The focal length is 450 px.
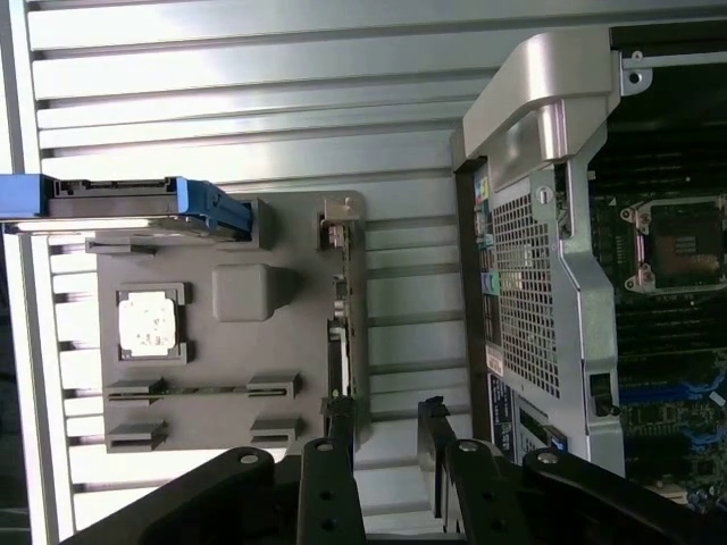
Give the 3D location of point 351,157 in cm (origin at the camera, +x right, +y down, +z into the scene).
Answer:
(-0.9, -9.9, 36.7)

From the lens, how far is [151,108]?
1.201 ft

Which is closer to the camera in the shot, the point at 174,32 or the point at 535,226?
the point at 535,226

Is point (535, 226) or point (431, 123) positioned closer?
point (535, 226)

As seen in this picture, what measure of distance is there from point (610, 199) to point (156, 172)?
36.9cm

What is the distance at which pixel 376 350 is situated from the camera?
372 mm

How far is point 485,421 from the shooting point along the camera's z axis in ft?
1.17

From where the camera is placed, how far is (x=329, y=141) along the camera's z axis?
367 mm

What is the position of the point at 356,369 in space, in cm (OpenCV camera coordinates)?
(-0.5, 7.4, 36.3)

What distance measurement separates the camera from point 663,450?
357 mm

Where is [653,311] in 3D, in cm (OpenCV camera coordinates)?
(23.3, 2.7, 35.3)

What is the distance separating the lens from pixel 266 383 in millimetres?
344

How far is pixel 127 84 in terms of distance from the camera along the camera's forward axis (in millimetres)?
365

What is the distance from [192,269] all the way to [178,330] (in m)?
0.05

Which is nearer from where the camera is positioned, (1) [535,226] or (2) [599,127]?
(2) [599,127]

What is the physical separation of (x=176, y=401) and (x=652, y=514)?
35.4 centimetres

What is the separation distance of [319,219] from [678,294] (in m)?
0.29

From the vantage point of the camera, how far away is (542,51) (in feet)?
0.67

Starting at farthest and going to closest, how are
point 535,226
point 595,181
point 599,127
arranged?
point 595,181, point 535,226, point 599,127

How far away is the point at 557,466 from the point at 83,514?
422 millimetres

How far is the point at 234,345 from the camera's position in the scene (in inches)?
14.31

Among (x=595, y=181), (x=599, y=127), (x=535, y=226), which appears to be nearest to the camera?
(x=599, y=127)

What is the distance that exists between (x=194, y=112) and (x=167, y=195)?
18.7cm
